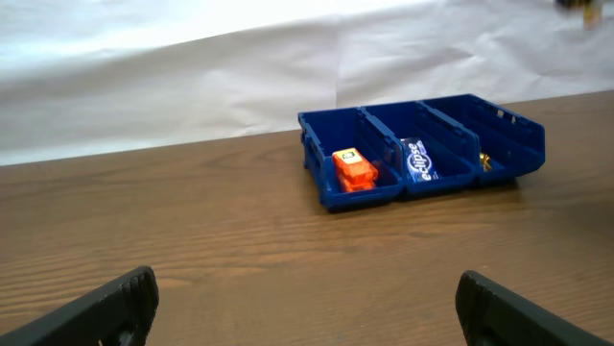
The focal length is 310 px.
**Question:** Report the depth value at the tray at 519,135.
**Answer:** 0.426 metres

**Question:** Tell me the distance from the viewpoint to the white backdrop at 192,58.
**Answer:** 0.529 metres

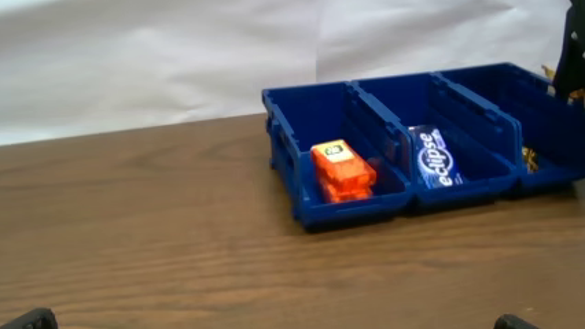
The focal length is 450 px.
**Question:** Report the depth value at the tray at 350,209.
**Answer:** 0.383 metres

**Question:** Tell me the distance from the viewpoint to the spot at 177,278.
**Answer:** 0.348 metres

